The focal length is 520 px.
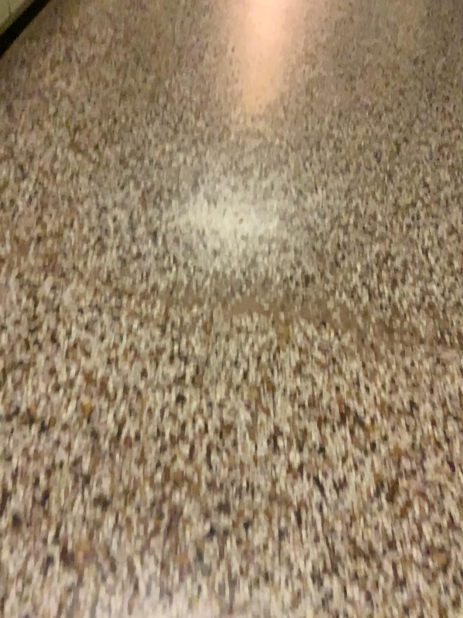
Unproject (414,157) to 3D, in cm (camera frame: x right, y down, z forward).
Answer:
(82, -65, 230)

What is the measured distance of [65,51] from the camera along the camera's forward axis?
242 centimetres

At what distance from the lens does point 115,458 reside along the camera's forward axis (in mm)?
1196

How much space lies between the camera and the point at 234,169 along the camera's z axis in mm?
2016

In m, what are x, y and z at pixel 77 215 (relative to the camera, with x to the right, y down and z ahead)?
(-0.51, -0.29, 1.71)

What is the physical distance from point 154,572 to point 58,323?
69 centimetres

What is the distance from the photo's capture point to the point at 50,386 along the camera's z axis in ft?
4.24

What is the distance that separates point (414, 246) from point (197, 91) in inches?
48.3

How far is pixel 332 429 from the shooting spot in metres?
1.34

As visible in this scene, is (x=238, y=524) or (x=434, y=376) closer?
(x=238, y=524)

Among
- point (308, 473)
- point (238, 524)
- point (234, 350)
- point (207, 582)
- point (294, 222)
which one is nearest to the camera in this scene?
point (207, 582)

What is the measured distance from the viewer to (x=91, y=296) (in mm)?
1492

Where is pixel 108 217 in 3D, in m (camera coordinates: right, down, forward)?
(-0.41, -0.29, 1.73)

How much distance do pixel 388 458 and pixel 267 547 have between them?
1.29 ft

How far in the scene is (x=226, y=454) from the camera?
4.10 ft

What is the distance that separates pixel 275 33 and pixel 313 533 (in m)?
2.74

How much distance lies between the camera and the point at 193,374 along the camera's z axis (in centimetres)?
138

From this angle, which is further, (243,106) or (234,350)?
(243,106)

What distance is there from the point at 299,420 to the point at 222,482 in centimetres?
27

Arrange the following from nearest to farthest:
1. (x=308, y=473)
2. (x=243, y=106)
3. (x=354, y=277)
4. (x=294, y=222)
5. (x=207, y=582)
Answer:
(x=207, y=582) < (x=308, y=473) < (x=354, y=277) < (x=294, y=222) < (x=243, y=106)

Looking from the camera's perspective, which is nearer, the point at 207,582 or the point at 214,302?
the point at 207,582

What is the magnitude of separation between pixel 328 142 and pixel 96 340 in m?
1.42

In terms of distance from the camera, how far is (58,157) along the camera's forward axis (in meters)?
1.89
